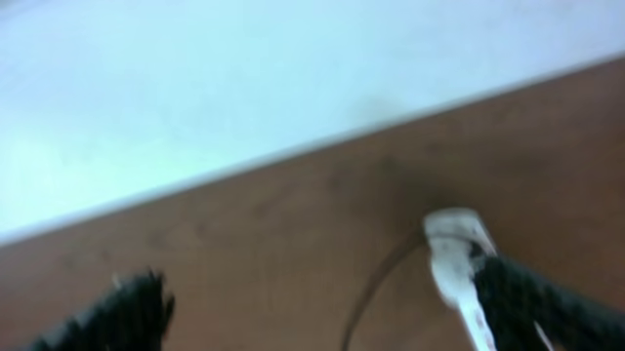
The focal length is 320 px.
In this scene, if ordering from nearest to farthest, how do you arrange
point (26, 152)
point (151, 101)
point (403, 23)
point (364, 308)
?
point (364, 308) < point (403, 23) < point (151, 101) < point (26, 152)

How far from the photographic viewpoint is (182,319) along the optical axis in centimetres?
45.1

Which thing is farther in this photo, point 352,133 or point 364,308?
point 352,133

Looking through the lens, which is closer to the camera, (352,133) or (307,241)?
(307,241)

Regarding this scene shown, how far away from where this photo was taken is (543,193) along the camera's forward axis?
0.407m

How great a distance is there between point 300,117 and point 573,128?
0.401 meters

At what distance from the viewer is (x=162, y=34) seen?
397mm

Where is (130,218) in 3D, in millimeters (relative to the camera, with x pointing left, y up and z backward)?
(346, -87, -608)

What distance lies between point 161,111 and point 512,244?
51.8 centimetres

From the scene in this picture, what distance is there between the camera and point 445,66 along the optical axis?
48.1 centimetres

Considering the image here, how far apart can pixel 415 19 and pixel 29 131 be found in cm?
59.3

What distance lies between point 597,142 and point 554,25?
0.577 ft

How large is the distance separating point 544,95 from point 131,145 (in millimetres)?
676

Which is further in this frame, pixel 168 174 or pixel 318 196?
pixel 168 174

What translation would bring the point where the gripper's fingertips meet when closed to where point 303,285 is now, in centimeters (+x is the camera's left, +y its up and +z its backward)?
(0.9, -11.6, -33.4)

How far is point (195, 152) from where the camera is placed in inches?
21.96

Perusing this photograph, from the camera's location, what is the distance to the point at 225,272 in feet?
1.561

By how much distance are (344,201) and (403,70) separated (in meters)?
0.218

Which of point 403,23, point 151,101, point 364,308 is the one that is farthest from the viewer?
point 151,101

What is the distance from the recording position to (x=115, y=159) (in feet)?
1.798

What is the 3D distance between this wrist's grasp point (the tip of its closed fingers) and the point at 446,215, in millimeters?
348

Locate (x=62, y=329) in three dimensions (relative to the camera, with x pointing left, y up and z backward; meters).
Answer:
(0.051, -0.032, -0.065)

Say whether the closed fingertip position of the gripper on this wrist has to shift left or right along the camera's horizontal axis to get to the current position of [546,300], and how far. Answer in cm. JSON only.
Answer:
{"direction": "right", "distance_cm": 4.9}

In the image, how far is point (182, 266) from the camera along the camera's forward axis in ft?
1.656

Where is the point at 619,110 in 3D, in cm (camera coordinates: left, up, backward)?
(-43.7, 9.0, -44.4)

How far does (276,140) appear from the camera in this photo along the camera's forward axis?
560 millimetres

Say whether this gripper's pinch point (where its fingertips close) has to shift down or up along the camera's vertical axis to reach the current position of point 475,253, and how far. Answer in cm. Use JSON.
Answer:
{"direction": "down", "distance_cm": 4.9}
